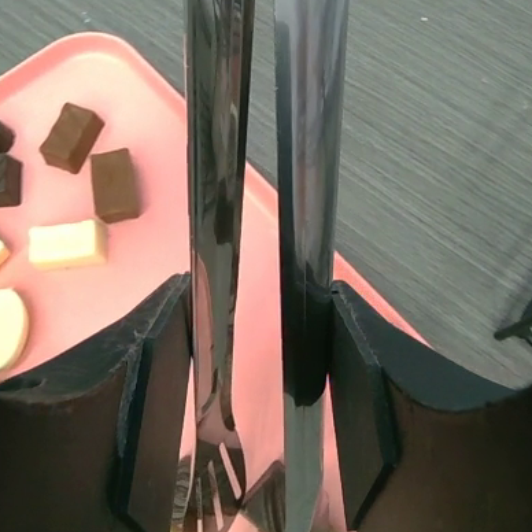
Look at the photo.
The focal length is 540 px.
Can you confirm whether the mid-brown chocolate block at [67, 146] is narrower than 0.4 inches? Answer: nope
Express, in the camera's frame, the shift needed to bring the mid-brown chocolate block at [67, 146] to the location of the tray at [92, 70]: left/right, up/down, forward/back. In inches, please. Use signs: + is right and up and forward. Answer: 0.1, 2.0, 1.3
